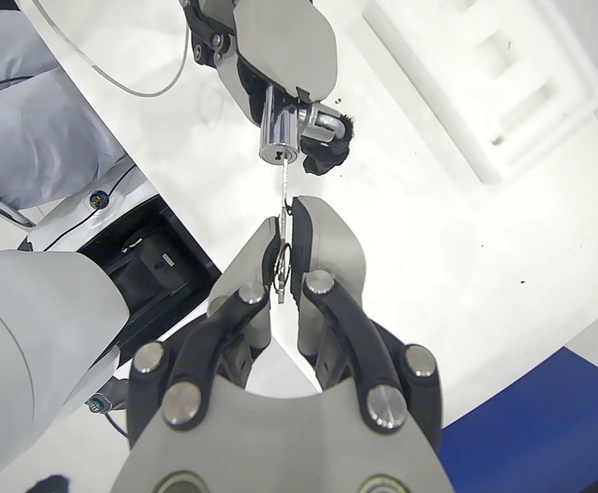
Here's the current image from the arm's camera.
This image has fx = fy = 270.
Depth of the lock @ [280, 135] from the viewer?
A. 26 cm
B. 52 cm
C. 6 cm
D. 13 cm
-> D. 13 cm
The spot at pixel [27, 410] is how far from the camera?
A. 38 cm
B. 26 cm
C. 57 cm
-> B. 26 cm
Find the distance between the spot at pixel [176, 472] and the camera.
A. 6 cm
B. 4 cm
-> A. 6 cm
